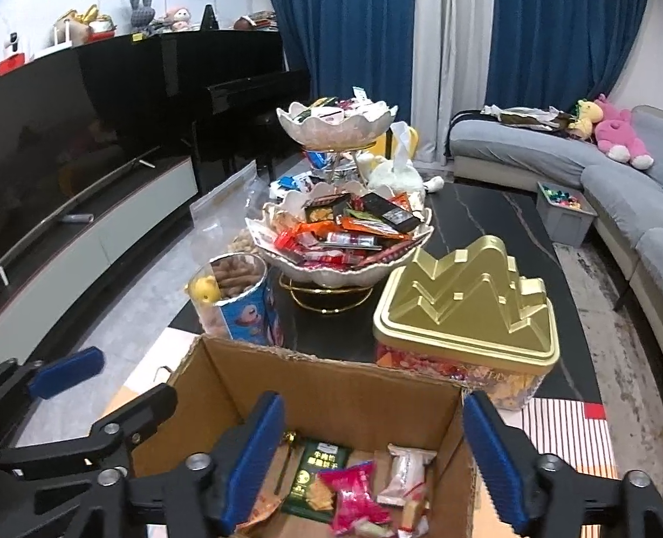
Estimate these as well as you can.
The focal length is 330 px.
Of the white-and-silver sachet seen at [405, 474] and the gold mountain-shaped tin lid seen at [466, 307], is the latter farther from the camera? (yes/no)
yes
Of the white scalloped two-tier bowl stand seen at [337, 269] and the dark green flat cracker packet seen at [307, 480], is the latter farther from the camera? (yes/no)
no
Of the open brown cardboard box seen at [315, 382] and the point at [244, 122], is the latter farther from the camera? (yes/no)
yes
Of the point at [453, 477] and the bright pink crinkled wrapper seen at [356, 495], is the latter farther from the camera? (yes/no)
yes
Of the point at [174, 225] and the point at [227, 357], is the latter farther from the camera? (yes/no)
no
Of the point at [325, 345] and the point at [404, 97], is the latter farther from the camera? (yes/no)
yes
